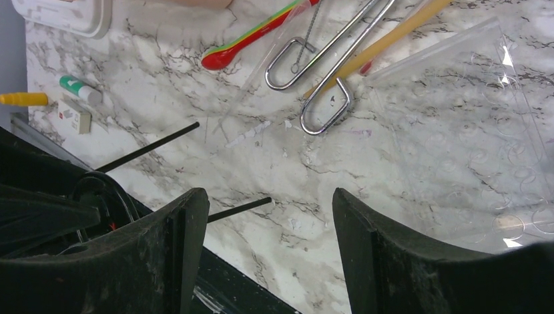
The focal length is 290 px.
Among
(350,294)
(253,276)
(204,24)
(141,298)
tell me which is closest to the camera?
(141,298)

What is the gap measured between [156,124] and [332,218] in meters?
0.23

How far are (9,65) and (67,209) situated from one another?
473mm

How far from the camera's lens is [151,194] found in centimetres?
37.4

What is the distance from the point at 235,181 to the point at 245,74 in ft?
0.35

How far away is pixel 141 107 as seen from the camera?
35.2 cm

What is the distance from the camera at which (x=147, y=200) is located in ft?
1.25

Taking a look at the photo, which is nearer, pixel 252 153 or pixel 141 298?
pixel 141 298

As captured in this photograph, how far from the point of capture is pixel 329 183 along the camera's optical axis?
250mm

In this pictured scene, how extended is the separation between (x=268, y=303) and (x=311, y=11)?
28.8cm

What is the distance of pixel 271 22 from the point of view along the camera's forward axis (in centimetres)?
24.4

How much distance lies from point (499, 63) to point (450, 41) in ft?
0.11

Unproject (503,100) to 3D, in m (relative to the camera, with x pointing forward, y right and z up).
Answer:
(0.181, 0.144, 0.036)

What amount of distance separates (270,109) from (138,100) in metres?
0.19

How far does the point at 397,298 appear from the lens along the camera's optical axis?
6.7 cm

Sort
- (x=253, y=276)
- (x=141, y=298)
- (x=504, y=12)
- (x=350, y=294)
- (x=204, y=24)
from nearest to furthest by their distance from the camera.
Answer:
1. (x=141, y=298)
2. (x=350, y=294)
3. (x=504, y=12)
4. (x=204, y=24)
5. (x=253, y=276)

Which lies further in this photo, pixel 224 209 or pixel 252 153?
pixel 224 209

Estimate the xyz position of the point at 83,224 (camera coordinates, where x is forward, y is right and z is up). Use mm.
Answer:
(208, -140, -49)

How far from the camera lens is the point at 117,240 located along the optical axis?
0.270ft

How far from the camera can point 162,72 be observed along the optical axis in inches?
12.72

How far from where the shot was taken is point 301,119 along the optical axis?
0.24 m

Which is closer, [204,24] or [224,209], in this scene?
[204,24]

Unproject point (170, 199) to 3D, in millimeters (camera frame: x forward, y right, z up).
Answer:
(357, -131, -52)
